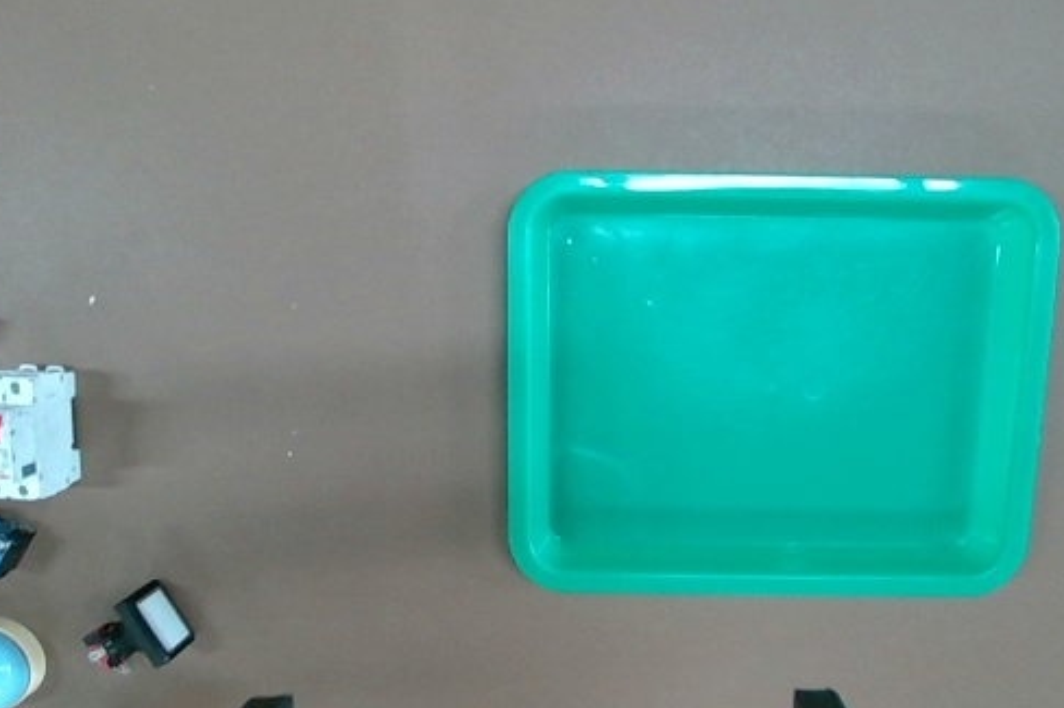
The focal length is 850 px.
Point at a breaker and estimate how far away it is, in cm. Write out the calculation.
Location: (11, 438)
Endpoints: (7, 372), (14, 500)
Apparent span = sqrt((14 - 7)^2 + (500 - 372)^2) = 128 px
Real span ≈ 8.0 cm
Depth = focal length * real span / apparent span = 850 * 8.0 / 128 = 53.1 cm
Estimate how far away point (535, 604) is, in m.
0.573
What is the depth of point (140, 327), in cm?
54.1
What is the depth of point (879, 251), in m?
0.530
